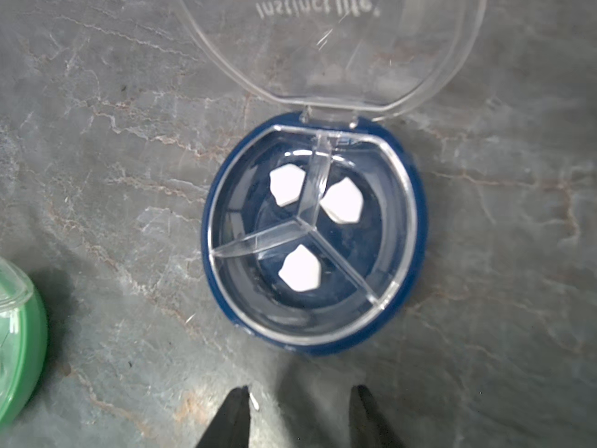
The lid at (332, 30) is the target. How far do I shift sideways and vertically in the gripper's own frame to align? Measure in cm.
right by 1.3 / up by 9.8

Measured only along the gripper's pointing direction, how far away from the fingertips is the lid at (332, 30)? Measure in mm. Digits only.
83

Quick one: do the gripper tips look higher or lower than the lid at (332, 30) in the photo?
lower

